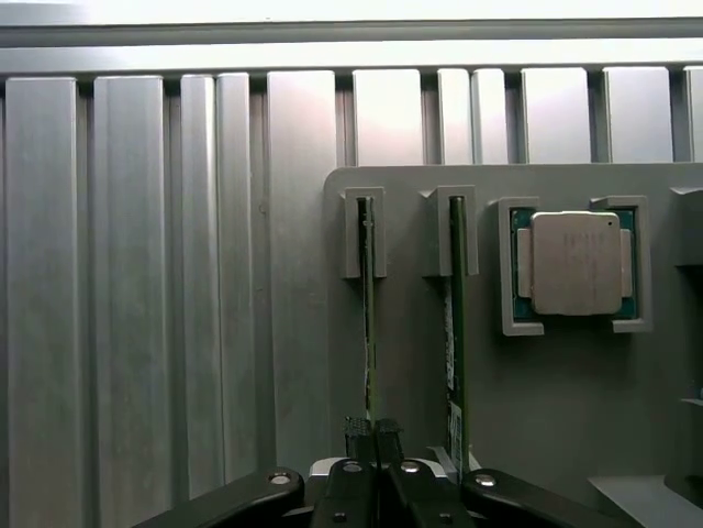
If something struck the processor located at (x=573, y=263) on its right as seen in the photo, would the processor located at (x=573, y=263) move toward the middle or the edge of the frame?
the middle
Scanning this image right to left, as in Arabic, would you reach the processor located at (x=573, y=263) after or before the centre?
before
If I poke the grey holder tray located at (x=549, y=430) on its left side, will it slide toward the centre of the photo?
no
